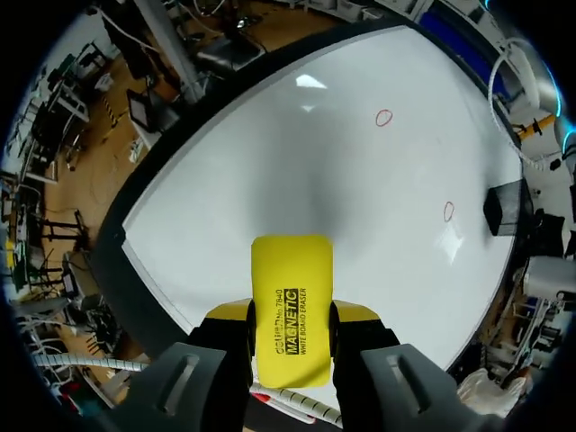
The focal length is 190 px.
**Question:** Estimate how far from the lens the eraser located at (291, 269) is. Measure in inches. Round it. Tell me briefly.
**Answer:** 4 inches, roughly.

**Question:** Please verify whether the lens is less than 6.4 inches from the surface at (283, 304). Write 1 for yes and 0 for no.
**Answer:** 1

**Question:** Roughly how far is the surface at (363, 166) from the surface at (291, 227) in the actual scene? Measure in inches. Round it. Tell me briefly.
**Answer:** That's roughly 4 inches.

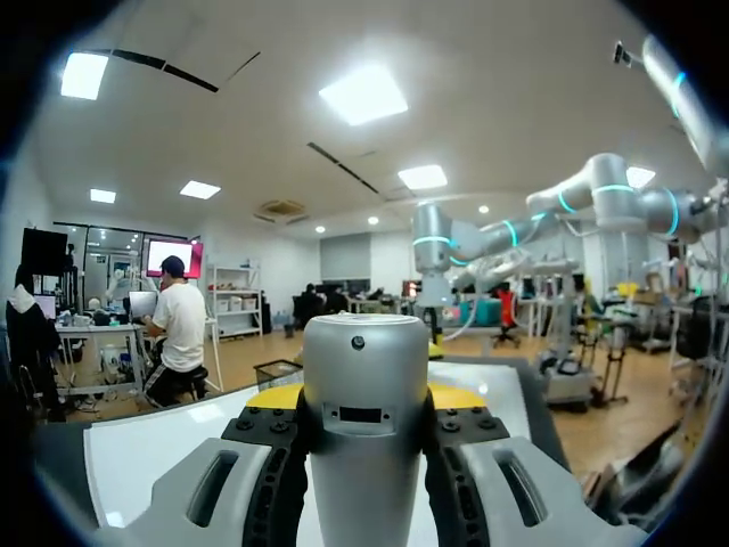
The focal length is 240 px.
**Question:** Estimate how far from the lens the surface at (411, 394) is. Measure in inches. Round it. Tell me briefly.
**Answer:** 3 inches, roughly.

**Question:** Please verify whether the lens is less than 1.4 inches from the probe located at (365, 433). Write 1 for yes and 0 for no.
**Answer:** 0

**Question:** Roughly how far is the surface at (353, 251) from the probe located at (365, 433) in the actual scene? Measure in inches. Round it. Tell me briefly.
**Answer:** That's roughly 233 inches.

